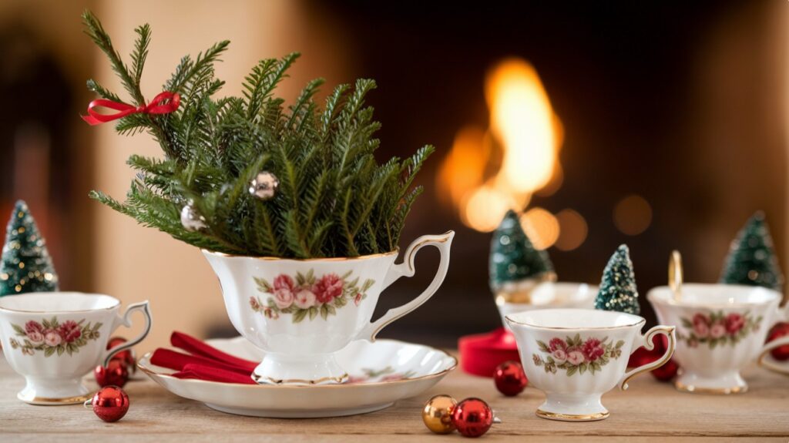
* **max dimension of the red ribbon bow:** 47 mm
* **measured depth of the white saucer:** 592 mm
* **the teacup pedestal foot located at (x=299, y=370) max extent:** 45 mm
